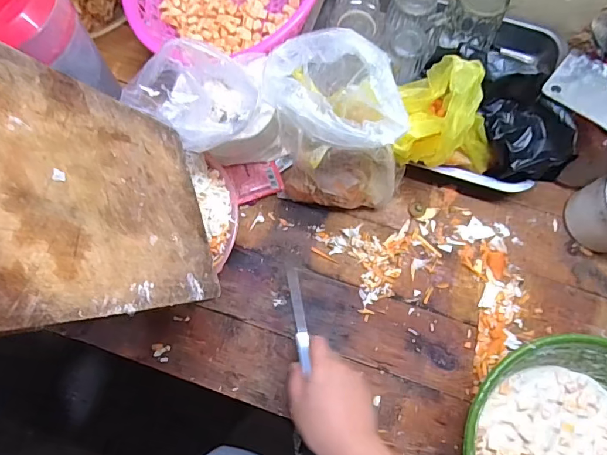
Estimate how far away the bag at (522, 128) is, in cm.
52.2
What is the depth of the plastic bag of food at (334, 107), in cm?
48.6
